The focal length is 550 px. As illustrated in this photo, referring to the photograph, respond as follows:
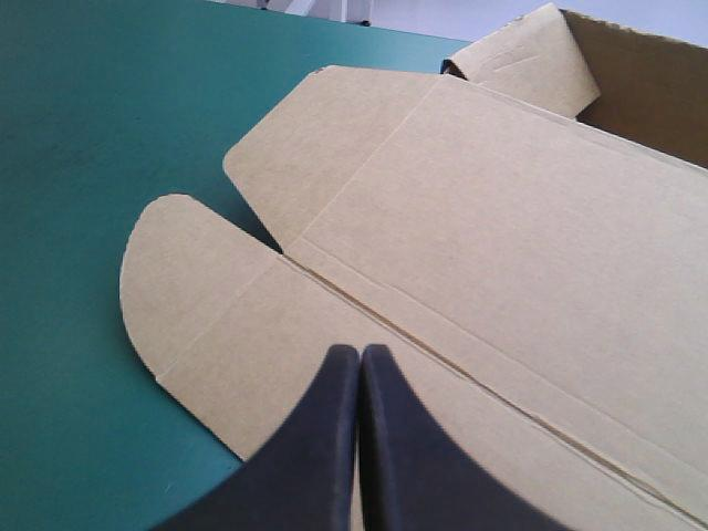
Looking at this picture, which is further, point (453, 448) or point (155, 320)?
point (155, 320)

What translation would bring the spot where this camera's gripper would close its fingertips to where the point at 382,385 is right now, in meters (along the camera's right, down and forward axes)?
(0.004, -0.006, -0.024)

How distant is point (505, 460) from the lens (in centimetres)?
25.7

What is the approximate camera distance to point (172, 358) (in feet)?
1.00

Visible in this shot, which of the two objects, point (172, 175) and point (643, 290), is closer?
point (643, 290)

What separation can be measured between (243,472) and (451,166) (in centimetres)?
30.2

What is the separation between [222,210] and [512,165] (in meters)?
0.21

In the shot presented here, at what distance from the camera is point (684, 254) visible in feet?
0.99

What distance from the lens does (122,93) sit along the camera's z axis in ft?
1.77

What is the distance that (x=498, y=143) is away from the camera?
0.36 metres

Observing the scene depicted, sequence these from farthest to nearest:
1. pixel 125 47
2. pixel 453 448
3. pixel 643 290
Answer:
pixel 125 47
pixel 643 290
pixel 453 448

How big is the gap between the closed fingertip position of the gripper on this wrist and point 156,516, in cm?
18.1

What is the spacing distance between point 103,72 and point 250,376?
1.389ft

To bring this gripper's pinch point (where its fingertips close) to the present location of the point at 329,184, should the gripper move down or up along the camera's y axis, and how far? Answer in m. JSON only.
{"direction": "up", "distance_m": 0.069}

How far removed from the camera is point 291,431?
0.273 feet

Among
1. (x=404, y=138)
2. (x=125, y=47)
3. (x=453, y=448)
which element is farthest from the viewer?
(x=125, y=47)

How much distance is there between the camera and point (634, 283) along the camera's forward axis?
296mm

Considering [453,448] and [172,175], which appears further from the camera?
[172,175]

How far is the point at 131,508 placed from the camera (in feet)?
0.82

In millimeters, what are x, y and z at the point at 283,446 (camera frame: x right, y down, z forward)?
(-10, 30, 79)

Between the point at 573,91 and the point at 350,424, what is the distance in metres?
0.49

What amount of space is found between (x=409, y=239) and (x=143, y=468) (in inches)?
7.31

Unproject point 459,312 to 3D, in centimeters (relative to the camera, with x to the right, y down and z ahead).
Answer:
(5.9, 4.0, 30.0)

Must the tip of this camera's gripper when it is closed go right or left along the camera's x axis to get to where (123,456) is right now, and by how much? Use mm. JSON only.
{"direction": "left", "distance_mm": 113}

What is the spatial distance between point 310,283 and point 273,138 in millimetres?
131

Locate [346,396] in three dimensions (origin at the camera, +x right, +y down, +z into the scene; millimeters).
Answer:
(-1, 27, 94)

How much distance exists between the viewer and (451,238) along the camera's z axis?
1.068ft
